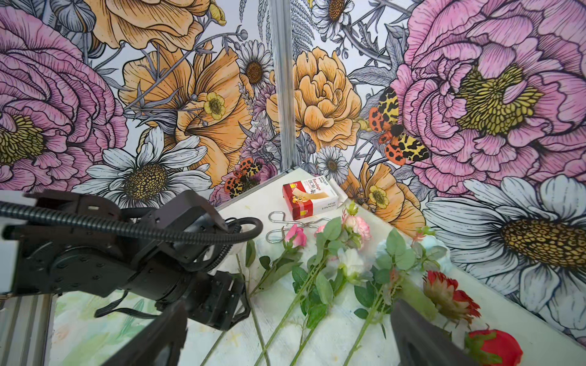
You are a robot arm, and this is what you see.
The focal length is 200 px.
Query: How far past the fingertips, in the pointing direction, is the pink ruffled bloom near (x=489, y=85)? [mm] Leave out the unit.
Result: 276
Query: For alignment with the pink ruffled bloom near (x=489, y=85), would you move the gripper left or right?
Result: right
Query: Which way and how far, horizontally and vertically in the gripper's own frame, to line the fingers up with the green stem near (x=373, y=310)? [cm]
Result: right: 15.0 and down: 25.0
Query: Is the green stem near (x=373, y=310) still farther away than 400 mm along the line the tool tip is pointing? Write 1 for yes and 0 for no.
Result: 0
